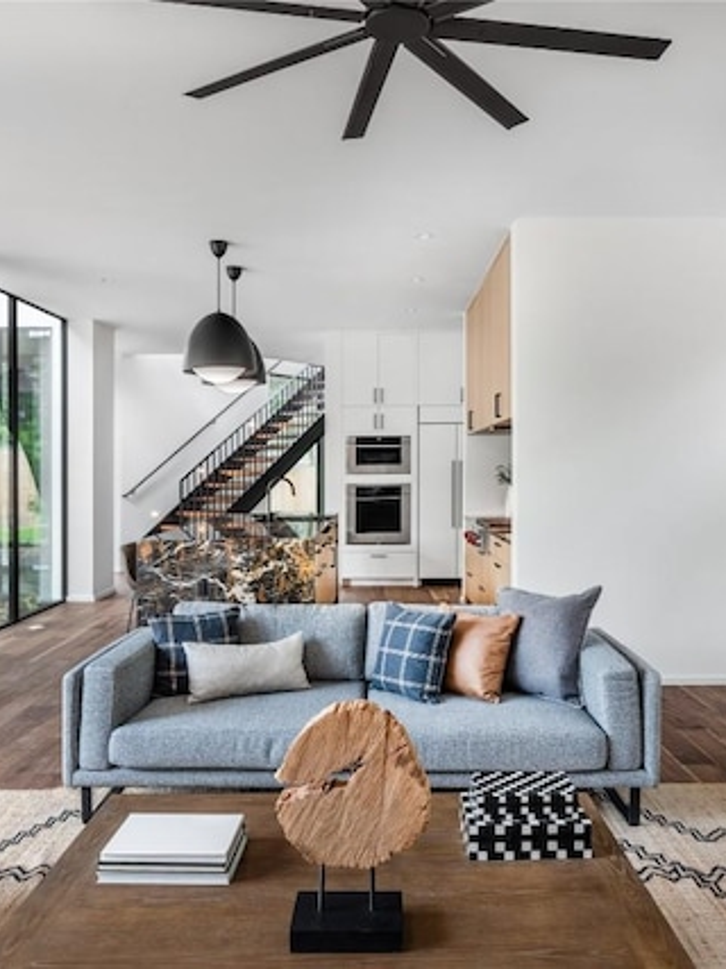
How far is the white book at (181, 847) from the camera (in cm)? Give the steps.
Opposite edges: (105, 844), (245, 843)
Actual span ≈ 30.2 cm
Apparent span = √((245 − 105)² + (844 − 843)²) = 140 px
Focal length ≈ 820 px
Distance = focal length × actual span / apparent span = 820 × 30.2 / 140 = 176.9 cm
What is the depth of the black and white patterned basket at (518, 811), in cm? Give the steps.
Opposite edges: (461, 819), (591, 819)
Actual span ≈ 30.1 cm
Apparent span = 591 − 461 = 130 px
Distance = focal length × actual span / apparent span = 820 × 30.1 / 130 = 189.9 cm
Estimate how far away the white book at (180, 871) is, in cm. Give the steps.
Opposite edges: (96, 881), (242, 859)
Actual span ≈ 31.9 cm
Apparent span = √((242 − 96)² + (881 − 859)²) = 148 px
Distance = focal length × actual span / apparent span = 820 × 31.9 / 148 = 176.7 cm
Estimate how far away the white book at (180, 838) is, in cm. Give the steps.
Opposite edges: (110, 838), (240, 839)
Actual span ≈ 29.2 cm
Apparent span = √((240 − 110)² + (839 − 838)²) = 130 px
Distance = focal length × actual span / apparent span = 820 × 29.2 / 130 = 184.2 cm
